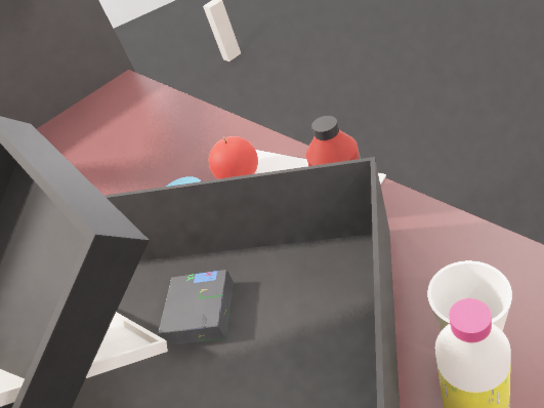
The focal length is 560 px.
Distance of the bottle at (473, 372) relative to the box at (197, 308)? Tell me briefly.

Around 33 centimetres, point to point.

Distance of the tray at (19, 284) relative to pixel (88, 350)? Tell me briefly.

Around 13 centimetres, point to point.

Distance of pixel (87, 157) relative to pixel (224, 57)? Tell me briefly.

Around 199 centimetres, point to point.

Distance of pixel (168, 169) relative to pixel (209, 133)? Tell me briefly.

Around 10 centimetres, point to point.

